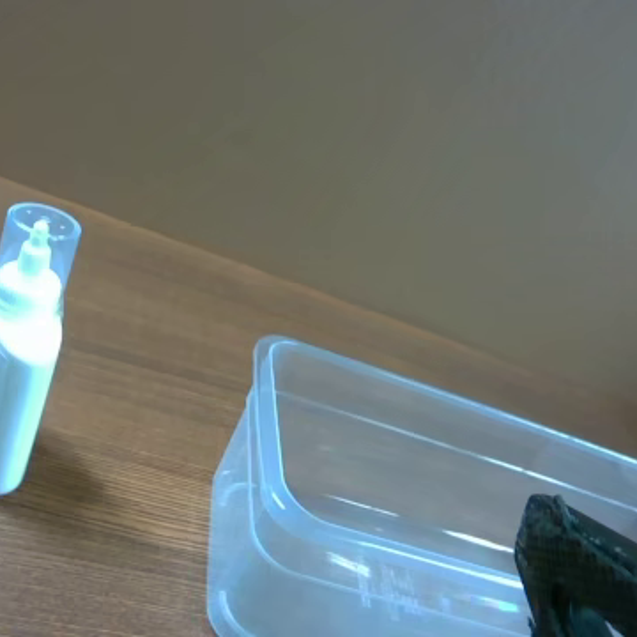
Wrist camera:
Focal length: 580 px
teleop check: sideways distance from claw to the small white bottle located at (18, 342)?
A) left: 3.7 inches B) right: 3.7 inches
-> A)
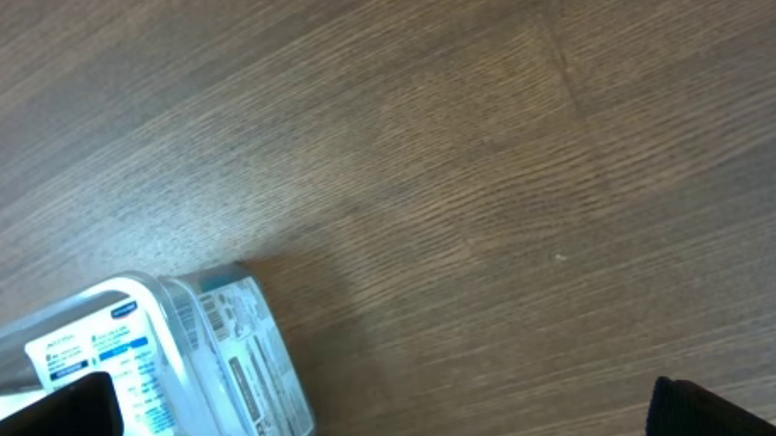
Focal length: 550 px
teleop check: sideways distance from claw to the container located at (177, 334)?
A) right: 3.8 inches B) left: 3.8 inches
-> B)
